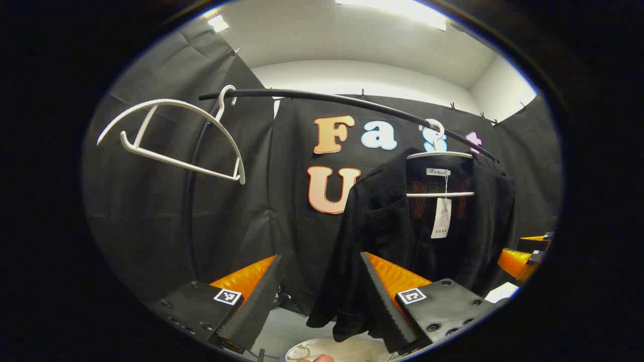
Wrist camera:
Prompt: From where the camera is, is pixel x=282, y=175 the more distant one compared to pixel x=423, y=217?
Response: Yes

Prompt: How far into the scene is the black jacket @ x=402, y=231, counting from the camera?
Response: 0.270 m

Prompt: Quick one: depth of the curved black rail @ x=352, y=103?
Response: 0.279 m

Prompt: Range to pixel x=284, y=104?
Response: 1.187 m

Prompt: Looking at this photo, what's the depth of pixel x=229, y=281?
Response: 0.076 m

Prompt: Let me know the depth of pixel x=296, y=198.
Response: 1.097 m

